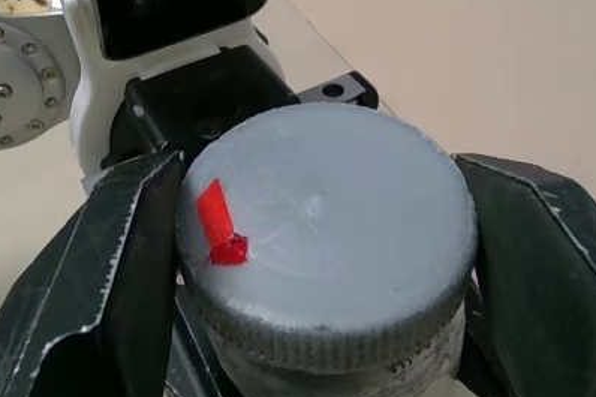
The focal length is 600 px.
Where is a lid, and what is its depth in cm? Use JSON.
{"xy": [327, 229], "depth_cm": 8.6}
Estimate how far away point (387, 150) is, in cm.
9.8
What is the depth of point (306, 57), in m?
0.476
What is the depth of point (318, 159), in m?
0.097
